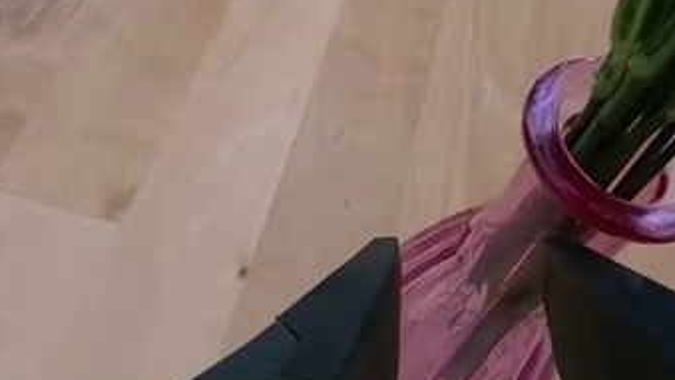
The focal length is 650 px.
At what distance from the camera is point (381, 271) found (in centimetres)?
9.2

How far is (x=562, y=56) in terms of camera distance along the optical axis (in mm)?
311

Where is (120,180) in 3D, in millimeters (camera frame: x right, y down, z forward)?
(-79, -4, 248)

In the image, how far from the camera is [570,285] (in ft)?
0.302

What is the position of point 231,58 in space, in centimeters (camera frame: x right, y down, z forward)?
(-4.5, -5.7, 28.3)

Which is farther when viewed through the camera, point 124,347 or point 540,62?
point 540,62

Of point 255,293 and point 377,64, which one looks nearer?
point 255,293

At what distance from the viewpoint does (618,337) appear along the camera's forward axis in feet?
0.247

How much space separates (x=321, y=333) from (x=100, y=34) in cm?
24.2

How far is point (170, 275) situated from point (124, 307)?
1.8 cm

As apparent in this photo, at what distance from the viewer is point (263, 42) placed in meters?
0.290

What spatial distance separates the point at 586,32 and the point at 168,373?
25.5 centimetres

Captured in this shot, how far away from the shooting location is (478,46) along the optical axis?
0.307 meters

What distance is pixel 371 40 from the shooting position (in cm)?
29.9

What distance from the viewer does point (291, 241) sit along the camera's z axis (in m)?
0.243

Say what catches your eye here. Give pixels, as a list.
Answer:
- pink glass vase [608,180]

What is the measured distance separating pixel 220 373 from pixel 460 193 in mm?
207

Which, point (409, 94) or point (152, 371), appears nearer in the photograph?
point (152, 371)
